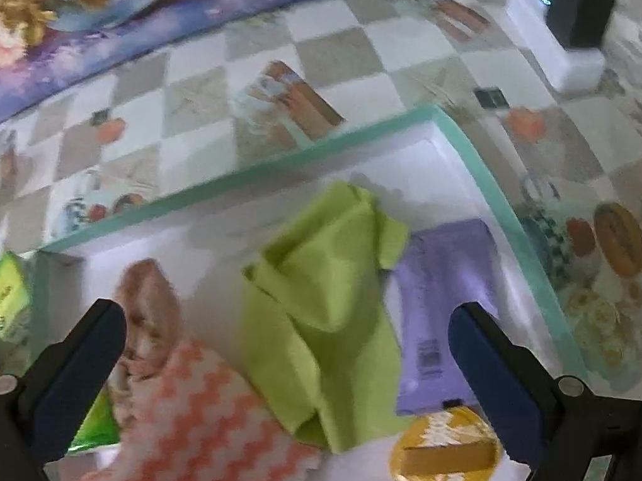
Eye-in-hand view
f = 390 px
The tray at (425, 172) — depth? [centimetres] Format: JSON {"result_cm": 22.8}
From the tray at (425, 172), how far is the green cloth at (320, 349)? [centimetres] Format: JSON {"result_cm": 12.5}
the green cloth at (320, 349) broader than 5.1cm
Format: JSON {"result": true}
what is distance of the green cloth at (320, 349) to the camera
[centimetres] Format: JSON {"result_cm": 16.8}
